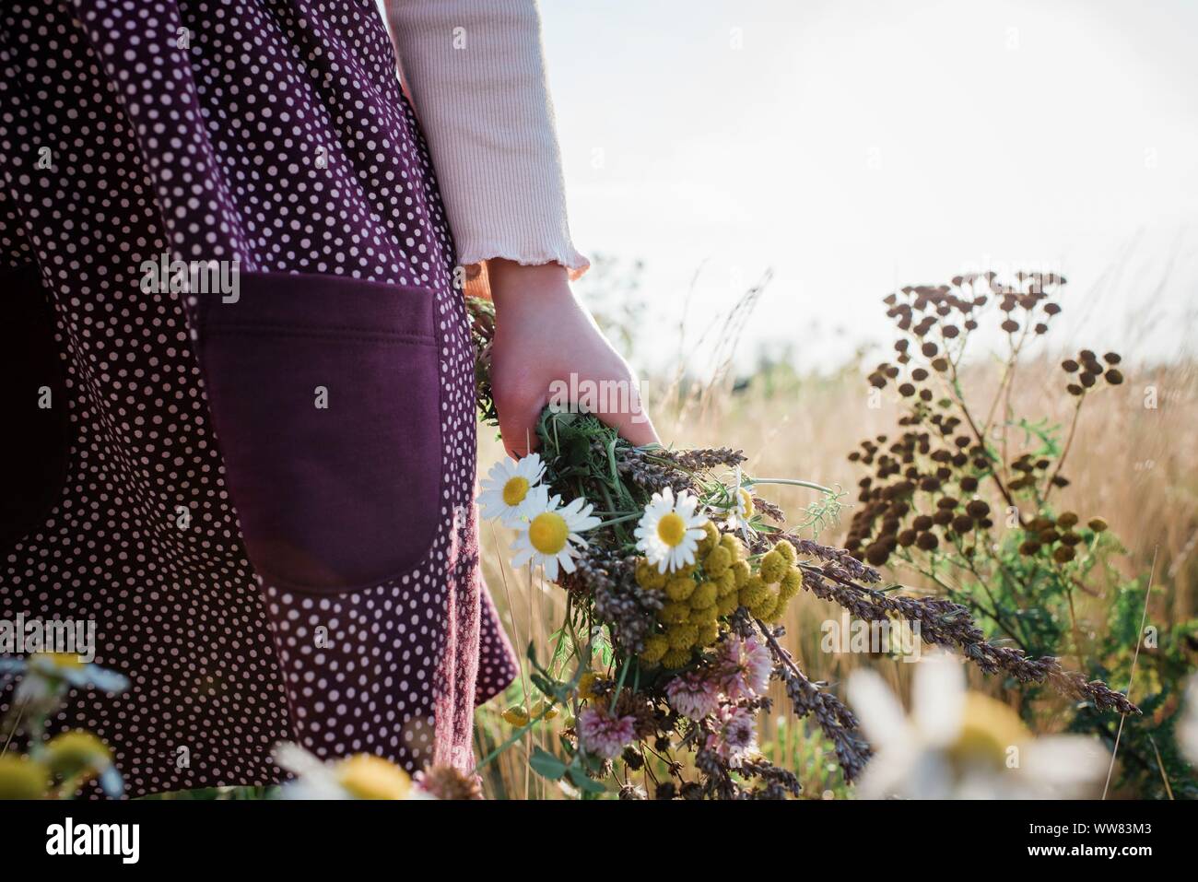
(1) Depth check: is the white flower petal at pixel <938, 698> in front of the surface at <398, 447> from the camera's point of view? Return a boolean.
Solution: true
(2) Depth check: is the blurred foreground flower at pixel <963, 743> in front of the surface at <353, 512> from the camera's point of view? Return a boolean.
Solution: true
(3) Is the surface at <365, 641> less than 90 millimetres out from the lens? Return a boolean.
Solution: false
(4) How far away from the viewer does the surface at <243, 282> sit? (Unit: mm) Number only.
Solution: 209
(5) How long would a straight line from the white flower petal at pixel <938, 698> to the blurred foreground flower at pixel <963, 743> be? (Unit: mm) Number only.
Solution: 8
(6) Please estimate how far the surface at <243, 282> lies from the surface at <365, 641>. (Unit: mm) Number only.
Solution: 89
